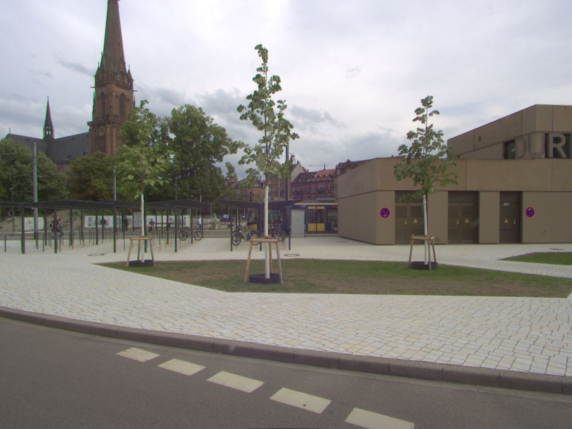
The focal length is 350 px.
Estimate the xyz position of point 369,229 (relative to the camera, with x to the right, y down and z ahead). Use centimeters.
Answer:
(478, 82, 2012)

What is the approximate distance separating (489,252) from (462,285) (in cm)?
904

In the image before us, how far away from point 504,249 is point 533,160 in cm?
607

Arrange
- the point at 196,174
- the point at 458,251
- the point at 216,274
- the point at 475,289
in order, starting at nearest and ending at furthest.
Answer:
1. the point at 475,289
2. the point at 216,274
3. the point at 458,251
4. the point at 196,174

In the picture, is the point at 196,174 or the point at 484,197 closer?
the point at 484,197

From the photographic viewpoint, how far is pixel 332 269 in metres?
12.7

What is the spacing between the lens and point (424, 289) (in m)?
8.20

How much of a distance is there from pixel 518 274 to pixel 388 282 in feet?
14.8

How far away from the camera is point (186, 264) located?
14205 mm

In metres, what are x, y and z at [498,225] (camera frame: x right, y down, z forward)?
(11.78, 0.61, 19.49)

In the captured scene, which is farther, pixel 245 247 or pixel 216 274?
pixel 245 247

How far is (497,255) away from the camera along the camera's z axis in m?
15.5

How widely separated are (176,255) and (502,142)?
20816 millimetres

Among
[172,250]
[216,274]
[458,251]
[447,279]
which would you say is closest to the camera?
[447,279]

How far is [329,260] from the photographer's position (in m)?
14.8

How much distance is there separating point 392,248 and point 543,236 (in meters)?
9.39

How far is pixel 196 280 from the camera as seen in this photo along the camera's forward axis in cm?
950

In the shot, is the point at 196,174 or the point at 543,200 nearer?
the point at 543,200

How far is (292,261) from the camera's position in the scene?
14.8 metres

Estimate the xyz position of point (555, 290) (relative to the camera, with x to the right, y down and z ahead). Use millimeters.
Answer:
(6144, 1671, 8018)

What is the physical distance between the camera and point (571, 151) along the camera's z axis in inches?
785

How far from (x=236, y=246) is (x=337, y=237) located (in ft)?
31.3

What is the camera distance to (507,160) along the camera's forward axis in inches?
770
